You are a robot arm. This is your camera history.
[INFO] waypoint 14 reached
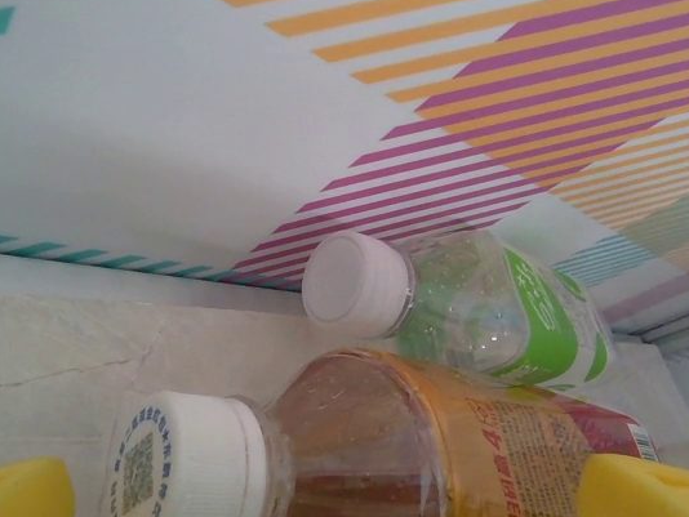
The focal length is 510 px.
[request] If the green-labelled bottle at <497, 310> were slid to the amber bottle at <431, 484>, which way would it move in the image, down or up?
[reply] Down
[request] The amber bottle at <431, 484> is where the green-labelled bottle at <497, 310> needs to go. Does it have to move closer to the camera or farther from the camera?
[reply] Closer
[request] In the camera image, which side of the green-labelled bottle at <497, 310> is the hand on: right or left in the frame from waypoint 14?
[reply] Left
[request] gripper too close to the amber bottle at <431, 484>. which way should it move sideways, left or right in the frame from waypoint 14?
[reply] Left
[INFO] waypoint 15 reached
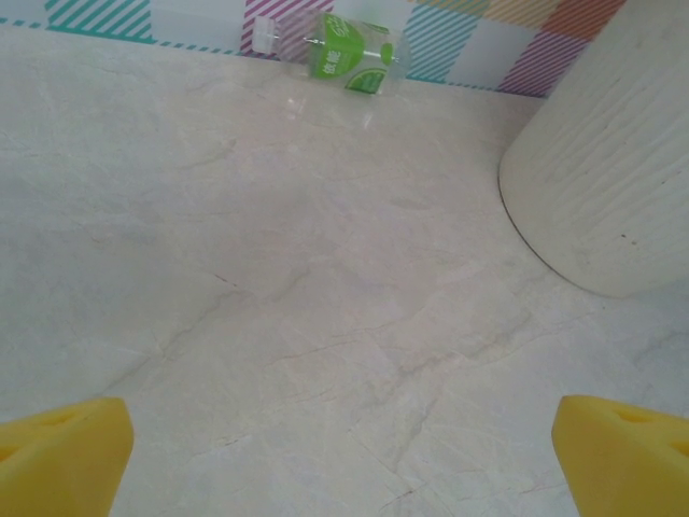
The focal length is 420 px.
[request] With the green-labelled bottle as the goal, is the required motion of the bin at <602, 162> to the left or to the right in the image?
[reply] Left
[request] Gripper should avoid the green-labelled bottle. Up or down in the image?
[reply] Down
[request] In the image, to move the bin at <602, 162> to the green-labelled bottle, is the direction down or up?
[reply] Up
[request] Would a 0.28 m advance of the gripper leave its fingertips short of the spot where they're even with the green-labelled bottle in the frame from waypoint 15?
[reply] Yes
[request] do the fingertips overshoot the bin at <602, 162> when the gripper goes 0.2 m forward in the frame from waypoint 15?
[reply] No
